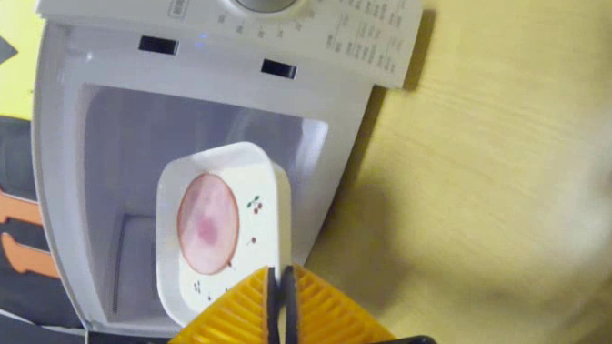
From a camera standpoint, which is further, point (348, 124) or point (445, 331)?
point (348, 124)

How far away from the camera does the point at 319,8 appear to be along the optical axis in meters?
0.137

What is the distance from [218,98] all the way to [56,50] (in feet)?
0.363

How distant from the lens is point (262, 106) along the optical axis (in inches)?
7.51

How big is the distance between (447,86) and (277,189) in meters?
0.139

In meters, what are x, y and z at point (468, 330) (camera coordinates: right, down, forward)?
(0.111, 0.119, 0.143)

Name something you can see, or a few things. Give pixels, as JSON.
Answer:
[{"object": "white square plate", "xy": [221, 230]}]

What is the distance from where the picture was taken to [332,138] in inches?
9.07

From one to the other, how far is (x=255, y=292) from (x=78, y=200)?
0.153 meters

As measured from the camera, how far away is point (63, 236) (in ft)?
0.540

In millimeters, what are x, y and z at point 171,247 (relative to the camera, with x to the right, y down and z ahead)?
(-110, 74, 219)

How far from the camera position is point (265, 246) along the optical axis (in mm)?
159

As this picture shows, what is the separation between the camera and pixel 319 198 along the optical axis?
10.21 inches

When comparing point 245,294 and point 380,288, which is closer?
point 245,294

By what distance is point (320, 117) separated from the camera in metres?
0.215

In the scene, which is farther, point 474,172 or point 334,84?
point 334,84

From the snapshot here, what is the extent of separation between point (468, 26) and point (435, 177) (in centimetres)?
12.2

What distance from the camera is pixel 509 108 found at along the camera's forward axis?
0.138 metres
